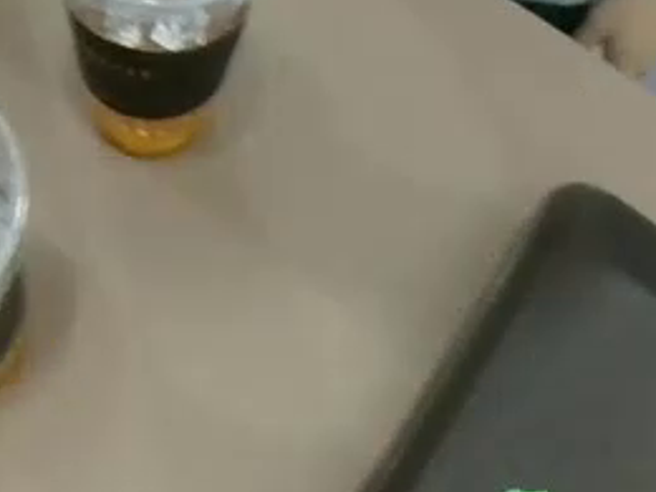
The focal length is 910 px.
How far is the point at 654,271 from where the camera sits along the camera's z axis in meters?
0.449

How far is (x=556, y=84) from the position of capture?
1.632 ft

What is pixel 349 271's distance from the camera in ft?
1.418

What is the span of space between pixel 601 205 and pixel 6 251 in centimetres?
29.7

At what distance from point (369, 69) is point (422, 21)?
0.158 ft

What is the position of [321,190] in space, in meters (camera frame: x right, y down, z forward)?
(-0.003, -0.027, 0.446)

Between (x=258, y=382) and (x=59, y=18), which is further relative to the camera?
(x=59, y=18)

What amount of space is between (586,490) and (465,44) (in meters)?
0.249

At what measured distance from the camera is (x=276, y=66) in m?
0.469

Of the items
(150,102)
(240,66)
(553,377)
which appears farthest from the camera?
(240,66)

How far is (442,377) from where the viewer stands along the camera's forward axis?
39.2 cm

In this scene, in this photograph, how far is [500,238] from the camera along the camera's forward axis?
454 millimetres

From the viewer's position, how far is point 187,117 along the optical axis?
403 mm

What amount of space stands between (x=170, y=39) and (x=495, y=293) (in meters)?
0.184

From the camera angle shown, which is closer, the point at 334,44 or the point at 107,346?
the point at 107,346

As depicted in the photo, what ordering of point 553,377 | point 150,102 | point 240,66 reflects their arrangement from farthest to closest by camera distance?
point 240,66 > point 553,377 > point 150,102

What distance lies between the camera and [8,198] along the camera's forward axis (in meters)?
0.259

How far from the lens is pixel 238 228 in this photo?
1.414 ft

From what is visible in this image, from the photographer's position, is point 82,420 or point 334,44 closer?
point 82,420

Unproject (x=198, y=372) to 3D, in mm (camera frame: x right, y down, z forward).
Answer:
(-58, 56, 402)

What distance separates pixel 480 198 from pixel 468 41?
9.7 cm

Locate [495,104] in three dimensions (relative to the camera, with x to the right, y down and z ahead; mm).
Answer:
(91, -76, 485)

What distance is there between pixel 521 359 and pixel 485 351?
21mm
